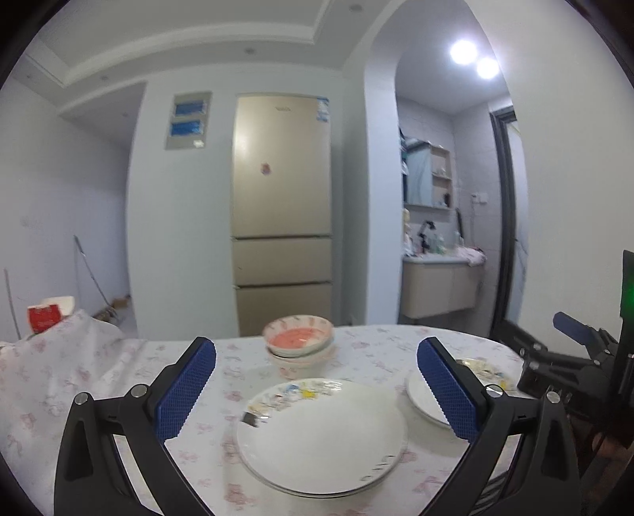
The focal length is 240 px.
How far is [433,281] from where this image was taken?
1.557m

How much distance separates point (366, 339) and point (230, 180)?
1.461m

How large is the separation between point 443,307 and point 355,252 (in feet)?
2.606

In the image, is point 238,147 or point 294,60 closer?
point 238,147

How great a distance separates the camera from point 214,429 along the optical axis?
0.857 ft

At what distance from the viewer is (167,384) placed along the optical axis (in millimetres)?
65

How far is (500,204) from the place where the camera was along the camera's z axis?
154.5 cm

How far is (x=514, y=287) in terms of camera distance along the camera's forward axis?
1.505 metres

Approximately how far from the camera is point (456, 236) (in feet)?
6.511

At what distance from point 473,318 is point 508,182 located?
1253 millimetres

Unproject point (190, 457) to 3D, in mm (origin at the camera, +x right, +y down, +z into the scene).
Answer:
(-156, 234, 201)

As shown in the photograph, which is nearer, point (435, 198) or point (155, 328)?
point (155, 328)

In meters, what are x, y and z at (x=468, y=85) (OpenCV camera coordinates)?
(1.293, -1.548, 1.328)

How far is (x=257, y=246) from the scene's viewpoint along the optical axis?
3.926ft

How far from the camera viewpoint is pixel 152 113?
1.303 metres

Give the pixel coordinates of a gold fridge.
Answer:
(281, 206)

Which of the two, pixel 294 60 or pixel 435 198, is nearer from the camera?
pixel 294 60

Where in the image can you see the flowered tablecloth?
(99, 397)

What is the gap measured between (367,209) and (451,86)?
4.880 ft
